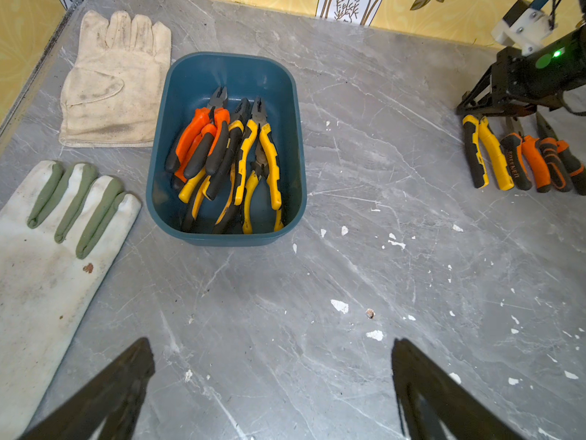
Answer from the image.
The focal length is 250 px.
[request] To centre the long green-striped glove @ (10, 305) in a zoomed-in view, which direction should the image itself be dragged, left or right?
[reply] Right.
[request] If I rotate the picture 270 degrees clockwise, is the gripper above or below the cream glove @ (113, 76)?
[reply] Above.
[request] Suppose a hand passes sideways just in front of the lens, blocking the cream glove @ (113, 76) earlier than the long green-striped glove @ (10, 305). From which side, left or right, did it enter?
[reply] Right.
